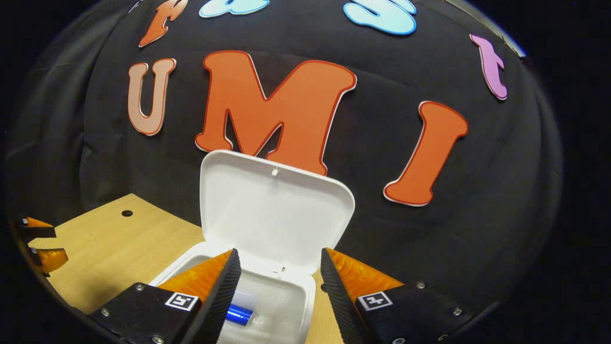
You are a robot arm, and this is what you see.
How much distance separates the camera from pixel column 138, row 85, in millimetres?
362 millimetres
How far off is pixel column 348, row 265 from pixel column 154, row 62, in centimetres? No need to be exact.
67 centimetres
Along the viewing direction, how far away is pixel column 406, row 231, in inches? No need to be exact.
17 inches
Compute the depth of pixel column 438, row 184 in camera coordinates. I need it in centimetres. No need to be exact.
38 centimetres
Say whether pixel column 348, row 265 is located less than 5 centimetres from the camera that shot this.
nope
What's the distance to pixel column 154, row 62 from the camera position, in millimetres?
328 millimetres
